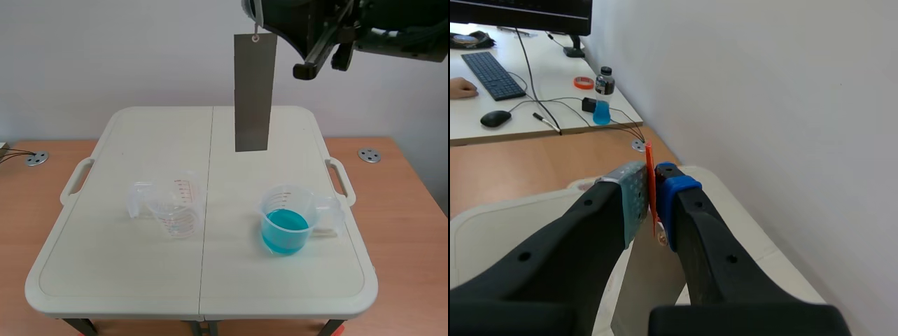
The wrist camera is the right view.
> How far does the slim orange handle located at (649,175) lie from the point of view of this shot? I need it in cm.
The slim orange handle located at (649,175) lies at roughly 12.4 centimetres from the camera.
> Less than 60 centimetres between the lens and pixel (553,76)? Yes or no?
no
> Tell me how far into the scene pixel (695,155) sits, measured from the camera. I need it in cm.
The z-distance from the camera to pixel (695,155) is 95.4 centimetres.
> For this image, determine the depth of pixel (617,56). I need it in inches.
Pixel (617,56) lies at roughly 50.6 inches from the camera.
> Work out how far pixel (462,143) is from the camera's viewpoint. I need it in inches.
The estimated depth of pixel (462,143) from the camera is 33.5 inches.
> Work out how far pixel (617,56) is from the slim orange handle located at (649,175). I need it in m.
Between pixel (617,56) and the slim orange handle located at (649,175), the distance is 1.303 metres.
